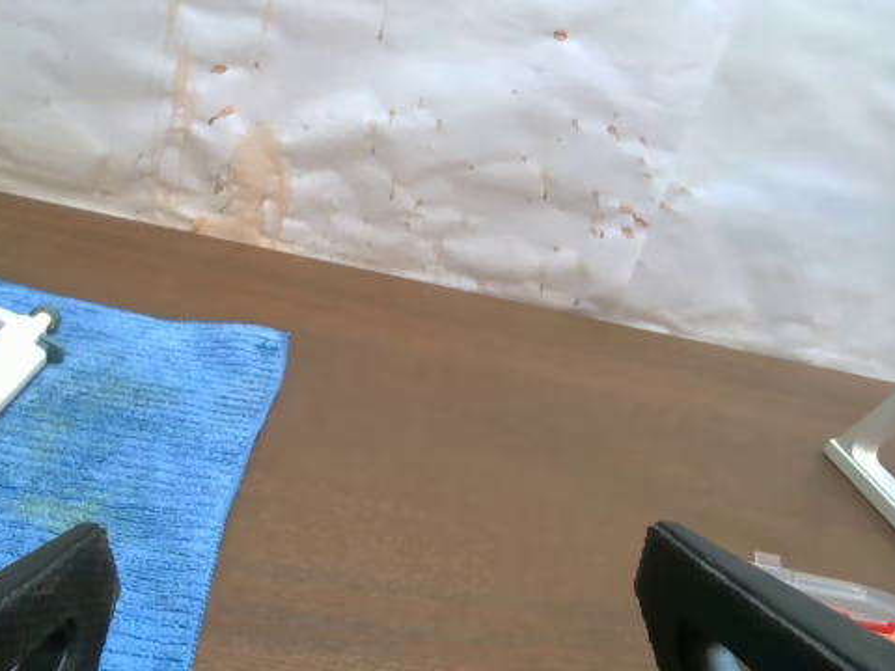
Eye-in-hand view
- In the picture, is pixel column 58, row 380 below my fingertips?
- No.
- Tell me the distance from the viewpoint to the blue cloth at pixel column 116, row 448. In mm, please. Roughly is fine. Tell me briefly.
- Depth: 334 mm.
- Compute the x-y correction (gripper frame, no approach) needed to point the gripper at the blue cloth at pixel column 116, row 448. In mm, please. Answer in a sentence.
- Move 150 mm to the left and 129 mm down.
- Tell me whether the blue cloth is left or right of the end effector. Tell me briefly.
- Left, no doubt.
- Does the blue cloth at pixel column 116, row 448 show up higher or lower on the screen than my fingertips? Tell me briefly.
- The blue cloth at pixel column 116, row 448 is higher in the 2D image.
